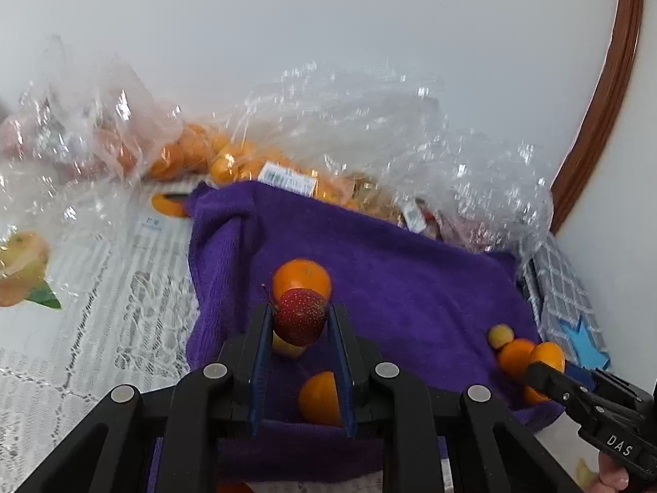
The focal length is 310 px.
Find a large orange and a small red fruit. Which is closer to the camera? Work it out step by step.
Large orange: pixel (297, 274), depth ≈ 20.0 cm
Small red fruit: pixel (299, 319), depth ≈ 11.3 cm
Depths: 11.3 < 20.0
Answer: small red fruit
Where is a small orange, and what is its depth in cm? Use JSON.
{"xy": [512, 357], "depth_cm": 20.7}
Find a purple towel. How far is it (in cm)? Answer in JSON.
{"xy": [427, 299], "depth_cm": 27.6}
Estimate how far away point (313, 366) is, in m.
0.178
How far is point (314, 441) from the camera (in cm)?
11.2
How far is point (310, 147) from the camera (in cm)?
33.9
